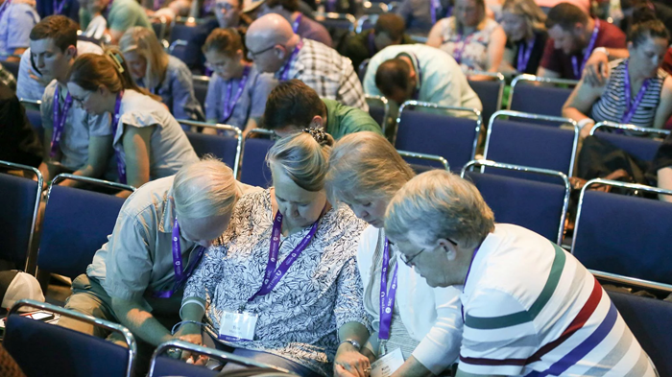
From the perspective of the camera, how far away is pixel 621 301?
88.7 inches

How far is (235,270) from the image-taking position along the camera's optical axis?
2432mm

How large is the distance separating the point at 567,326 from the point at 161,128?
237cm

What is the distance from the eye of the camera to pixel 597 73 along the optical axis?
4.35 meters

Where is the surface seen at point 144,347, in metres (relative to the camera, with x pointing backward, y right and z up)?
(-2.53, -0.69, -0.57)

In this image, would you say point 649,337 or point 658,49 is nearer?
point 649,337

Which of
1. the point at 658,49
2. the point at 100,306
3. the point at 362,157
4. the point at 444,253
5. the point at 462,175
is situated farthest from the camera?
the point at 658,49

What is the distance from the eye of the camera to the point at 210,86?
4.88 metres

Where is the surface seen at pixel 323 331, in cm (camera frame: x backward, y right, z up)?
(-242, -4, -49)

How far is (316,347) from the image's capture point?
2389mm

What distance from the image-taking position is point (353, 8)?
822 centimetres

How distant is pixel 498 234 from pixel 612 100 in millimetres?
2906

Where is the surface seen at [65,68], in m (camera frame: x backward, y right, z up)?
(-4.30, -1.65, 0.73)

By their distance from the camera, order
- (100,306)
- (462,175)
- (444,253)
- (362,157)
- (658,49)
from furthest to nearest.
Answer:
(658,49)
(462,175)
(100,306)
(362,157)
(444,253)

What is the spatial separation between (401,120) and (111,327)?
2677mm

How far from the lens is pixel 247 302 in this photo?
7.96 ft

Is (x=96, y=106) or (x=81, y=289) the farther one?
(x=96, y=106)

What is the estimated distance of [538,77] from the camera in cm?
524

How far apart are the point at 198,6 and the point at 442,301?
6373 millimetres

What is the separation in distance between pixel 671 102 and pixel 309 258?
9.21ft

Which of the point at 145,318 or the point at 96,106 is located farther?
the point at 96,106

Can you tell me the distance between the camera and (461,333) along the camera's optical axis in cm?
209

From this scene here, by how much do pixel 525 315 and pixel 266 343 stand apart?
0.98 metres
